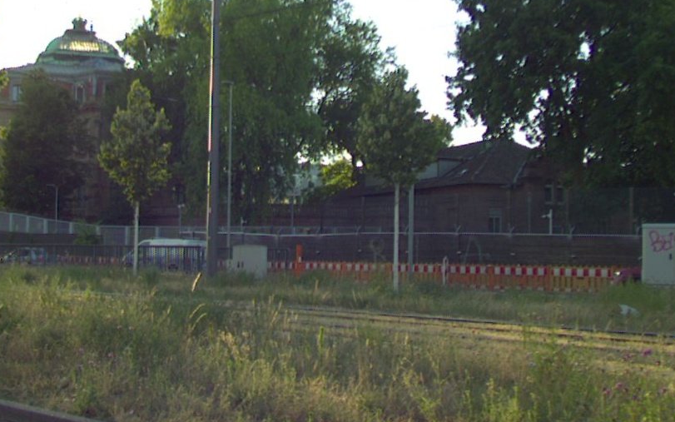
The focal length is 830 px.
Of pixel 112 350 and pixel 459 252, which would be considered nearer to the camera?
pixel 112 350

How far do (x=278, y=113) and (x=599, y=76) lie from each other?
20406 millimetres

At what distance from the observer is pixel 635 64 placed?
37622 mm

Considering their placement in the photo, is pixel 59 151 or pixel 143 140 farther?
pixel 59 151

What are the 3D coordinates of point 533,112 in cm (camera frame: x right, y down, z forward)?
(812, -407, 3779)

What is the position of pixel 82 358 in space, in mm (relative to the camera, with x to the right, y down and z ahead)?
(-2631, 1491, 8313)

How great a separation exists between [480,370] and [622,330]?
851 cm

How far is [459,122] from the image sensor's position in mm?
49496

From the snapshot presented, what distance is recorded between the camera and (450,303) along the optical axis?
1951 cm

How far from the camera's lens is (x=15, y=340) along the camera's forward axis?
32.0 feet

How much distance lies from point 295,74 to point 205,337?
165 feet

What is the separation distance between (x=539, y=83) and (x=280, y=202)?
83.6 ft

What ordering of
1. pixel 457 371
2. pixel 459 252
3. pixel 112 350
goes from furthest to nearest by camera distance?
pixel 459 252
pixel 112 350
pixel 457 371

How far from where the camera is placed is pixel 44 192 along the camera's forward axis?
71.6m

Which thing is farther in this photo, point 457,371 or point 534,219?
point 534,219

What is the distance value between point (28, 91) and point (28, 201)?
31.0ft

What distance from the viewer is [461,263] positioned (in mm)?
33916

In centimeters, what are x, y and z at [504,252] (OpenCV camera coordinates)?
(698, 177, 3761)

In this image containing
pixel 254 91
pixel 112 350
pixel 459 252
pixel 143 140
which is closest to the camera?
pixel 112 350

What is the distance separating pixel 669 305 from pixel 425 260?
21.9m

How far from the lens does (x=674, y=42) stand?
1448 inches

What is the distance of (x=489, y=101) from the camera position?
41900 millimetres

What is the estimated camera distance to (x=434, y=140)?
2255cm
